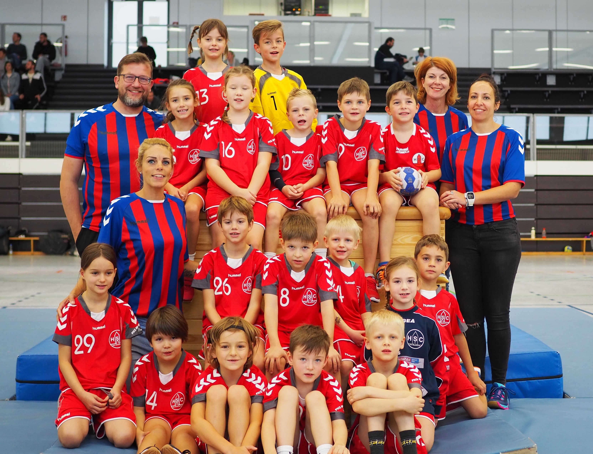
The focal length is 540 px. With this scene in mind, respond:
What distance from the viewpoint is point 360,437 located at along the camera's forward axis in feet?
8.61

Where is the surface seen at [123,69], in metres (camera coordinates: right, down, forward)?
(-1.14, -1.03, 3.55)

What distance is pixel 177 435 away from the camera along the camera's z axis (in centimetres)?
269

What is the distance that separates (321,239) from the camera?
3568 millimetres

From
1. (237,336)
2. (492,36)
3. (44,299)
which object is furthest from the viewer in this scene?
(492,36)

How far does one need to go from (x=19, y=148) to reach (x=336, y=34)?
795 centimetres

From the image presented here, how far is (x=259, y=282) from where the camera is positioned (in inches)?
122

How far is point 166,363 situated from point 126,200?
99 cm

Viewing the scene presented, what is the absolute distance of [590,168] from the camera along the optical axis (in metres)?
12.7

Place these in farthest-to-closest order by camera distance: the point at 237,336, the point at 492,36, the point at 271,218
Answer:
1. the point at 492,36
2. the point at 271,218
3. the point at 237,336

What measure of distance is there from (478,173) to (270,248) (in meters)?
1.41

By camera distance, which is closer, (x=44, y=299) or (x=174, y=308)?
(x=174, y=308)

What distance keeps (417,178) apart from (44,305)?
5159 mm

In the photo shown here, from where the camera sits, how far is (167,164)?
3.14m

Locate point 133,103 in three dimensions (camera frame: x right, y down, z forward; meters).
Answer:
(-1.10, -0.83, 3.63)

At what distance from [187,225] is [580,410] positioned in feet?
8.93

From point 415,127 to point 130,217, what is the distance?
1983mm

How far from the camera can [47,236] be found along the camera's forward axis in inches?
488

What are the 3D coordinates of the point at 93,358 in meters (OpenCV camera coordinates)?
(-1.07, 0.69, 2.85)

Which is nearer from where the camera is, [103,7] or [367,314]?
[367,314]

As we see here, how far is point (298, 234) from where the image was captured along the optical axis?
299 cm

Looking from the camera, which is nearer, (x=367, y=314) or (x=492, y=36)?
(x=367, y=314)

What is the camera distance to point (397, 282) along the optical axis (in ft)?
9.48
